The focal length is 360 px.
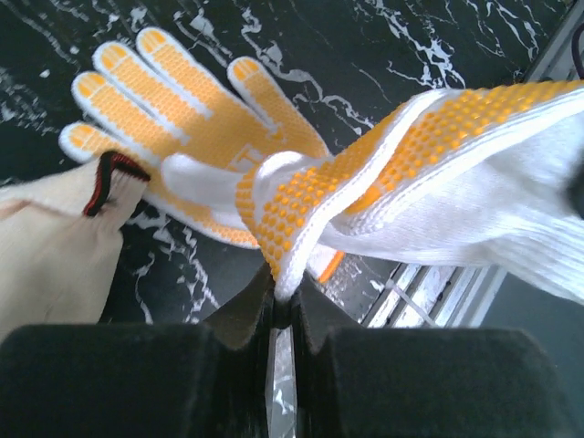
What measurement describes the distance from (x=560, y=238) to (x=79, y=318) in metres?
0.25

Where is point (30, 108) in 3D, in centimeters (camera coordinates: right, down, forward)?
(-16.8, -7.6, 23.4)

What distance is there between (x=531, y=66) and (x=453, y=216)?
40.5 cm

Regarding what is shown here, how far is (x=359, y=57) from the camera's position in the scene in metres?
0.34

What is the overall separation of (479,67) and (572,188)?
0.32m

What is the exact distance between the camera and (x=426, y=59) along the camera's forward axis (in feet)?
1.20

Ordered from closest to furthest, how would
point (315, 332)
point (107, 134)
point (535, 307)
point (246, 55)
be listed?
1. point (315, 332)
2. point (107, 134)
3. point (246, 55)
4. point (535, 307)

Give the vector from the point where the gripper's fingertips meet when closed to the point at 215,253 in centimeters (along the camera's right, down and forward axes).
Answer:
(-4.9, 0.3, 10.7)

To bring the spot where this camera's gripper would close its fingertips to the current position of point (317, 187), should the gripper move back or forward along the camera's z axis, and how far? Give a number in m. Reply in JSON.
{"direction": "back", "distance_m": 0.033}

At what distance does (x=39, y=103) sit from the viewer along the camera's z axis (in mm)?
236

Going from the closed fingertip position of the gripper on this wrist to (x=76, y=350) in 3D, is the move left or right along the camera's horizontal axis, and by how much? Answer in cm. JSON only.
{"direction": "left", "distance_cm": 1.9}

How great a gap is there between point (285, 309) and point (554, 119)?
0.10 metres

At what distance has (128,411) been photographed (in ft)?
0.10

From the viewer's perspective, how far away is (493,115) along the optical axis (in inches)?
4.35

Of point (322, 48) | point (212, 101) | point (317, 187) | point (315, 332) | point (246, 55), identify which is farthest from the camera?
point (322, 48)

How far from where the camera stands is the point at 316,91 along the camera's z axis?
12.24 inches

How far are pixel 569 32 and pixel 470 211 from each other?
19.62 inches

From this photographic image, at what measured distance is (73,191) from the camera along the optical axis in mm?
209

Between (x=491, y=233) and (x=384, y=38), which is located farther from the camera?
(x=384, y=38)

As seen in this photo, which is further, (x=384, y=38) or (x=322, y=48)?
(x=384, y=38)

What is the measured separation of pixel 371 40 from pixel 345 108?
8.5 cm

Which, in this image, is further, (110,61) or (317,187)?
(110,61)

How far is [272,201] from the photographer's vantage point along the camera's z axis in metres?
0.12

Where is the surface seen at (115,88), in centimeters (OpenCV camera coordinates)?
(-11.8, -9.4, 24.8)

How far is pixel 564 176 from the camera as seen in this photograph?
128 millimetres

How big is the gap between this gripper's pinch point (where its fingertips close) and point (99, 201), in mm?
125

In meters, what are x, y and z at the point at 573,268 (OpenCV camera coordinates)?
(0.113, 0.018, 0.138)
